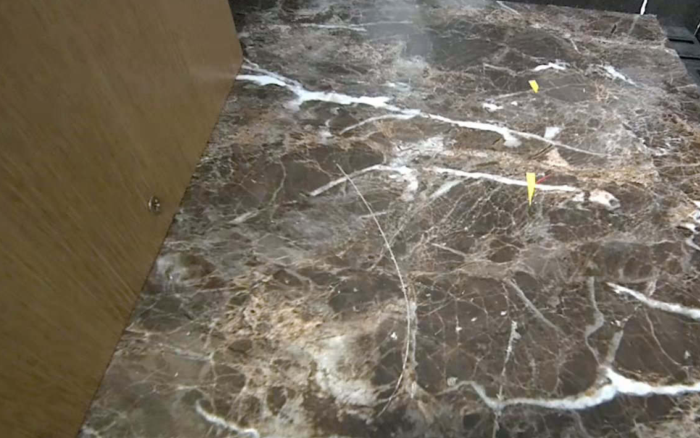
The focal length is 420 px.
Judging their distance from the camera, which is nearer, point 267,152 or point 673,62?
point 267,152

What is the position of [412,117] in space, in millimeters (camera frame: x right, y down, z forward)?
(40, -58, 263)

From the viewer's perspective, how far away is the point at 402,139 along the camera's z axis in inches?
9.83

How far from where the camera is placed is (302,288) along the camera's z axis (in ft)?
0.626

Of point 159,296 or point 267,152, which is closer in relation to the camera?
point 159,296

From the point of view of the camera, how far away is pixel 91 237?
6.73 inches

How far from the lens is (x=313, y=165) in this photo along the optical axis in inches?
9.45

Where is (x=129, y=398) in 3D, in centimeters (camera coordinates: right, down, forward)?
(-7.9, 6.2, 16.8)

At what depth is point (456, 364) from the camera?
159 millimetres

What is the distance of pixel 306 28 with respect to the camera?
0.337 metres

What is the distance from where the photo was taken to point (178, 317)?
188 mm

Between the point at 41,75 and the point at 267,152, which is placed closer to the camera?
the point at 41,75

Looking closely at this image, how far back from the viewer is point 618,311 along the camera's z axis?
16.5cm

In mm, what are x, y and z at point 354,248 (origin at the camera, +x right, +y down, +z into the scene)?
(3, 14, 202)

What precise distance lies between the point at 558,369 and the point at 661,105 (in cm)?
21.6

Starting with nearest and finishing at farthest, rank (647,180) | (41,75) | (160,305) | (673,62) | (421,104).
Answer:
(41,75) → (160,305) → (647,180) → (421,104) → (673,62)

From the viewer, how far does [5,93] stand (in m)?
0.140

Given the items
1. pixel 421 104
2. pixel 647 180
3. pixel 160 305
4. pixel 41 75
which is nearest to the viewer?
pixel 41 75

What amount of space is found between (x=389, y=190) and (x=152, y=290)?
11.6cm

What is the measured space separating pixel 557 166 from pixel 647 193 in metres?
0.053

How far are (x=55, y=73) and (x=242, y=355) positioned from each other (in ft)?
0.344

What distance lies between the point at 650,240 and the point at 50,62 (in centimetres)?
25.1

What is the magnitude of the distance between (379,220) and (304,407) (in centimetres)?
9.1
